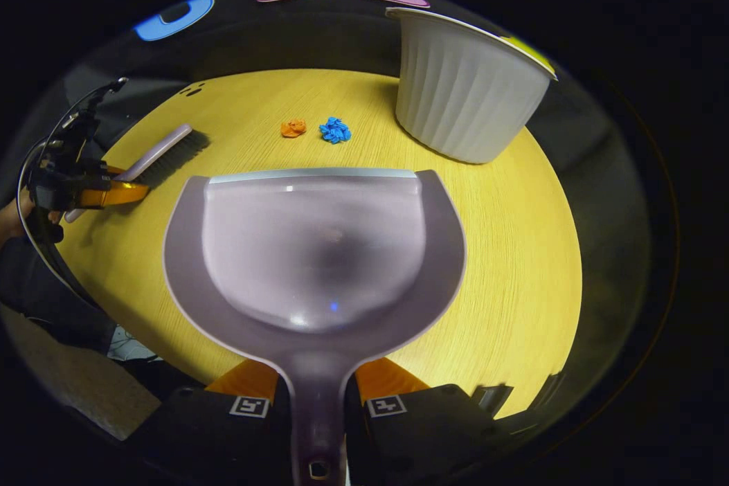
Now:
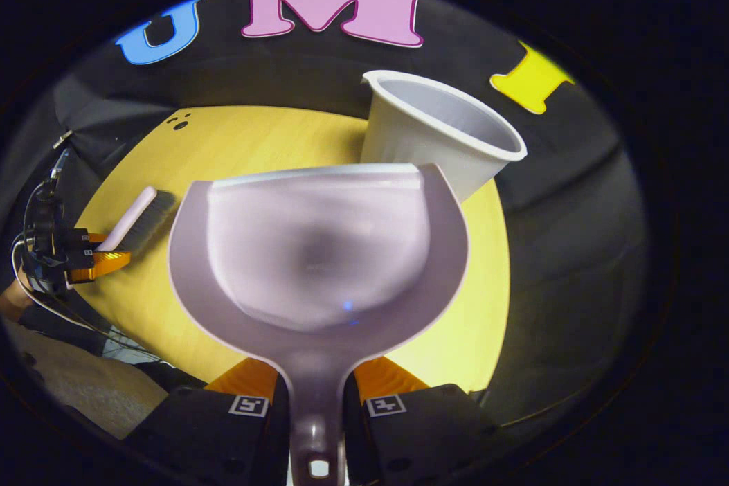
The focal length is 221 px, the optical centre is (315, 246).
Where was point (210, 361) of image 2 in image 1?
[201, 338]
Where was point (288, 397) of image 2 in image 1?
on the gripper
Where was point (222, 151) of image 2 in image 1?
[239, 101]
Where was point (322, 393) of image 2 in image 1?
on the gripper
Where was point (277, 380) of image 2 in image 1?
on the gripper
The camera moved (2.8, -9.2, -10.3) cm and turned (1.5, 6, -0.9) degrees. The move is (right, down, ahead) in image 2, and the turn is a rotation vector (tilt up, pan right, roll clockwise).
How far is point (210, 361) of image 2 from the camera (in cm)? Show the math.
Same point in image 1: (201, 338)
Lens distortion: too large to triangulate
Depth by eye ≈ 26.6 cm
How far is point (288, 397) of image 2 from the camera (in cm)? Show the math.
Same point in image 1: it moves with the camera, so can't triangulate
Depth by eye ≈ 7.9 cm
